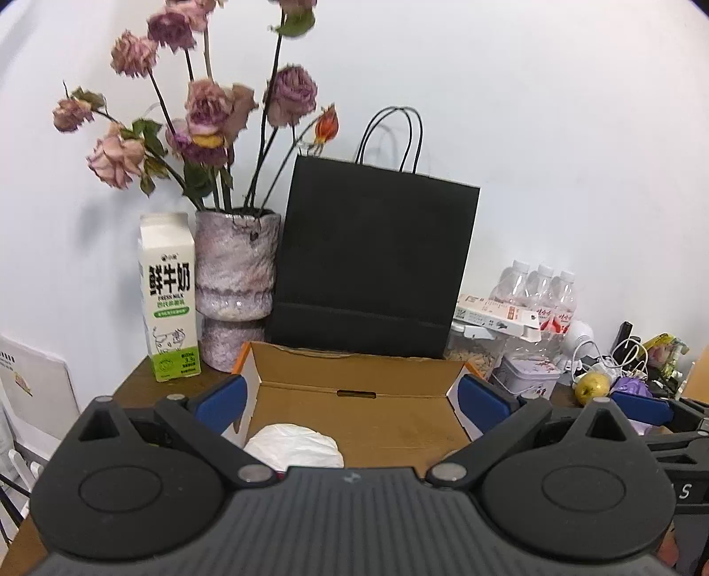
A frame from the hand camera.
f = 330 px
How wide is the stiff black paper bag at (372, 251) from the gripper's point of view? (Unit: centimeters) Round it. Somewhere near 25 cm.
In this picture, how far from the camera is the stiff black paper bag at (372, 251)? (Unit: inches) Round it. Around 17 in.
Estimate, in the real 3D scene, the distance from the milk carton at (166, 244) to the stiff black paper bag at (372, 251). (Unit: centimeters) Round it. Around 27 cm.
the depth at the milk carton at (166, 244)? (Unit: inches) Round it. Its depth is about 14 in.
